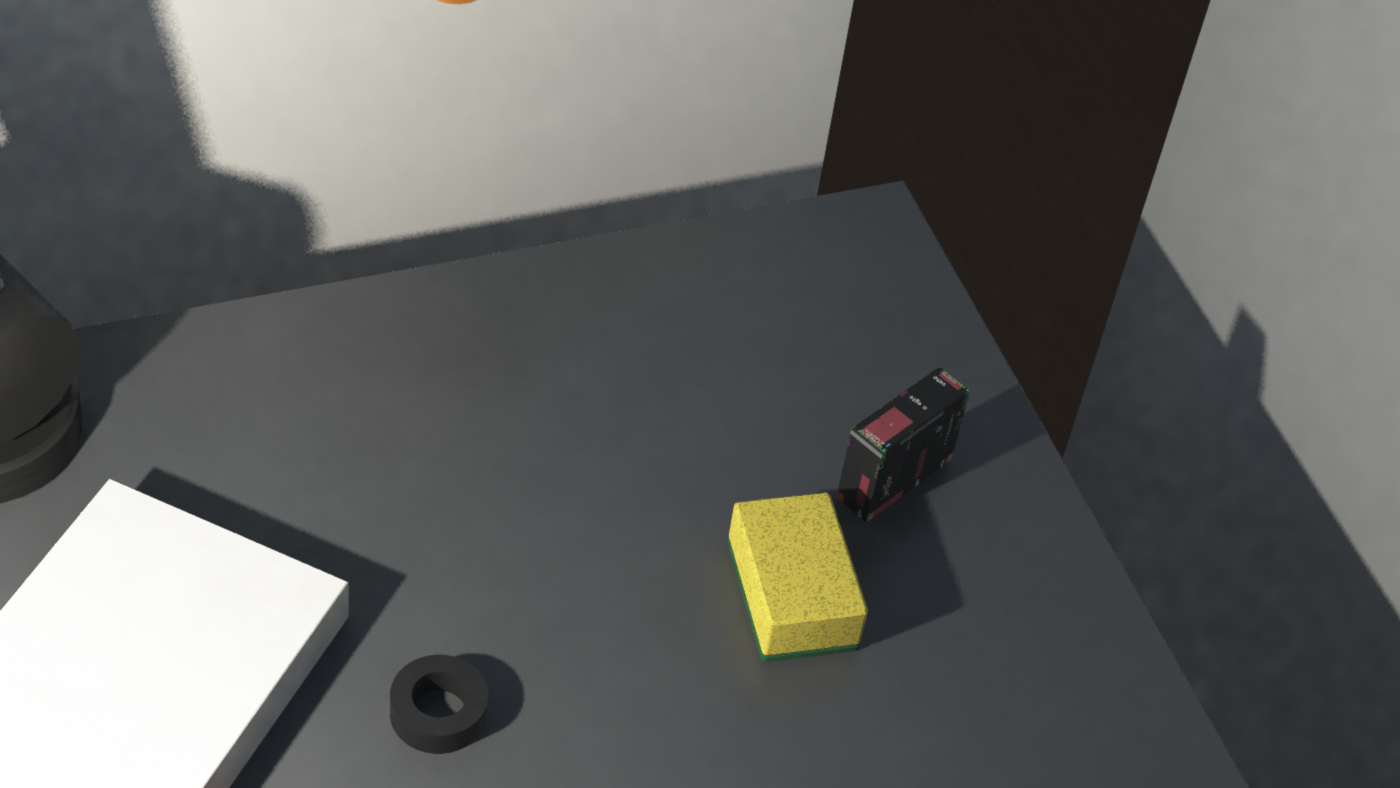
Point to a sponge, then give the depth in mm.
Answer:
(796,577), 1526 mm

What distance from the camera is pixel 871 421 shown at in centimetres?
157.5

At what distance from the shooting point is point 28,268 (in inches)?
70.83

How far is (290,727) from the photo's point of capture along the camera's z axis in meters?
1.47

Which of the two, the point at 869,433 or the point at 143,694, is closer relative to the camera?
the point at 143,694

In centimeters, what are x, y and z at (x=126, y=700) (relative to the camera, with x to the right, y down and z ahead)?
(-32.3, 17.3, 142.4)

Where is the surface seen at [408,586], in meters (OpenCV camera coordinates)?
(-0.178, 0.117, 1.541)

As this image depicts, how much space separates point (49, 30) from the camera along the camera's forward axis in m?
1.65

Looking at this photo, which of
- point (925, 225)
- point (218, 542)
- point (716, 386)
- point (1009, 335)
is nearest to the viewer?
point (218, 542)

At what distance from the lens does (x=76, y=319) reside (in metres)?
1.85

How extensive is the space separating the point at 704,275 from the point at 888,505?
0.23 metres

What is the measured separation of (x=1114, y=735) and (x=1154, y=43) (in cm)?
154.6

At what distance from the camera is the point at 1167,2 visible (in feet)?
9.74

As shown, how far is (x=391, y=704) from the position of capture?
4.791 feet

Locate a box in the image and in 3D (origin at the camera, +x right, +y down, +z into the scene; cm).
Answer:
(902,444), at (12.6, 3.1, 157.4)

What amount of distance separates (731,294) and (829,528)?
242mm

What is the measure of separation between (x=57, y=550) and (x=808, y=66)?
0.72 metres

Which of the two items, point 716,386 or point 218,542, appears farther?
point 716,386

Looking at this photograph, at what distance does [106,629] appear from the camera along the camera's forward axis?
57.27 inches
